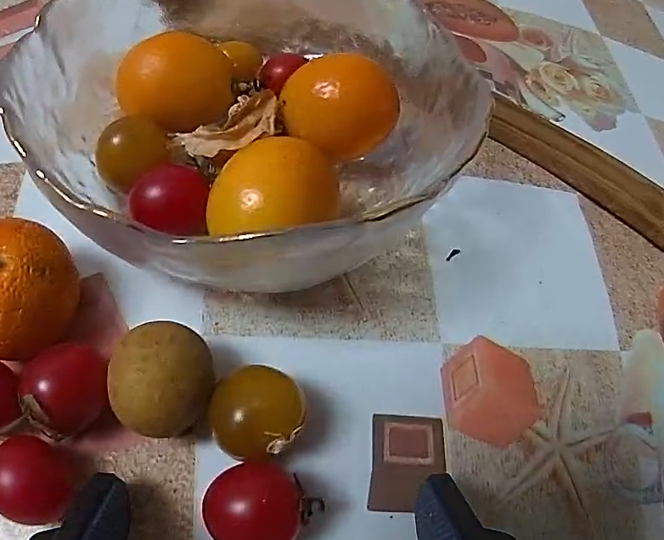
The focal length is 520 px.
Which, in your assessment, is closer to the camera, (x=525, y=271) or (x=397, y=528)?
(x=397, y=528)

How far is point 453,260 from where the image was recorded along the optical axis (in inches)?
6.27

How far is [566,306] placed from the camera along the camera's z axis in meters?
0.158

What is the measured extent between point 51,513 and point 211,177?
0.096 meters

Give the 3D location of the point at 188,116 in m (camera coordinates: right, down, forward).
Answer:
(-0.041, -0.046, 0.145)

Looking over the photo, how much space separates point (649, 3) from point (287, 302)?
1.161 ft

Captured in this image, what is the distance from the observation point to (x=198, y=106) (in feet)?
0.476

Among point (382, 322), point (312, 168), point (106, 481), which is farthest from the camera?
point (382, 322)

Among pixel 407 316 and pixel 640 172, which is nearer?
pixel 407 316

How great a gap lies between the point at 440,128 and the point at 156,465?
115 millimetres

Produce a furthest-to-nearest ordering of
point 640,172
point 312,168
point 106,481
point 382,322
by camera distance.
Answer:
point 640,172 > point 382,322 > point 312,168 > point 106,481

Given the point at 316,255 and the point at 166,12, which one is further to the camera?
the point at 166,12

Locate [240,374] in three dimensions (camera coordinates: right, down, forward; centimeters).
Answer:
(-2.0, 2.3, 11.3)

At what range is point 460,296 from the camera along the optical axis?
15.3 centimetres

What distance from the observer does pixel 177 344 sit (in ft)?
0.362

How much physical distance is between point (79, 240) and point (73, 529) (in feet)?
0.297

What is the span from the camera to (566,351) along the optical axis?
15.0 centimetres

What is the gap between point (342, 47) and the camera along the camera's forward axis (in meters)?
0.176

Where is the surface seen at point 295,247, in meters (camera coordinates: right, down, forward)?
(-0.007, -0.004, 0.102)

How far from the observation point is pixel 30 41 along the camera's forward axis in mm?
117

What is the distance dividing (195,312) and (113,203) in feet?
0.129

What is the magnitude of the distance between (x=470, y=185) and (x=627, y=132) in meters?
0.106

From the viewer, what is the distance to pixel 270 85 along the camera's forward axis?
15.9cm
